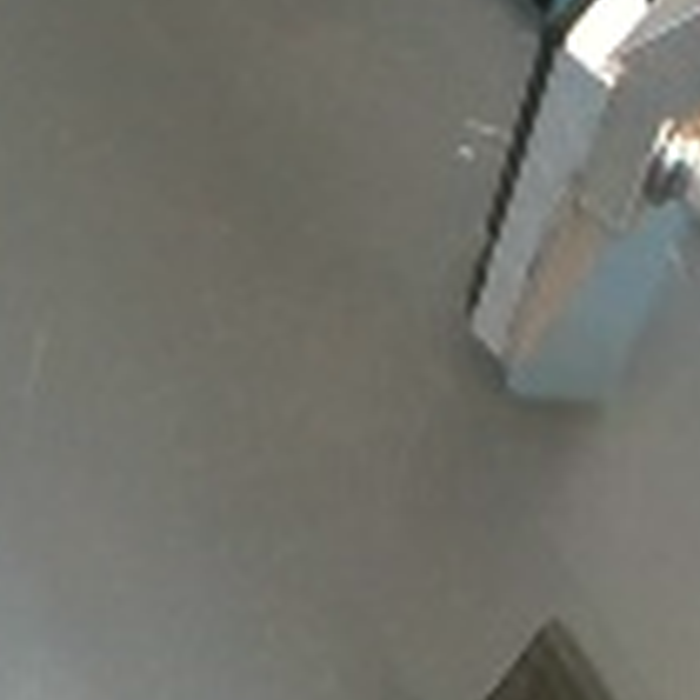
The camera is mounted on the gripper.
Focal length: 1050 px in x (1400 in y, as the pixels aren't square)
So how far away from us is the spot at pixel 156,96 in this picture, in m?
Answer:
0.299
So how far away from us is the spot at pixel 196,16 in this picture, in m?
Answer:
0.315
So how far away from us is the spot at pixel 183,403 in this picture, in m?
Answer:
0.258
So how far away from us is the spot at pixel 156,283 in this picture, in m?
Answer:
0.271
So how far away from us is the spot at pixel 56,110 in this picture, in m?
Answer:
0.293
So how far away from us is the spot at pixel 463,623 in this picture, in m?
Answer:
0.243
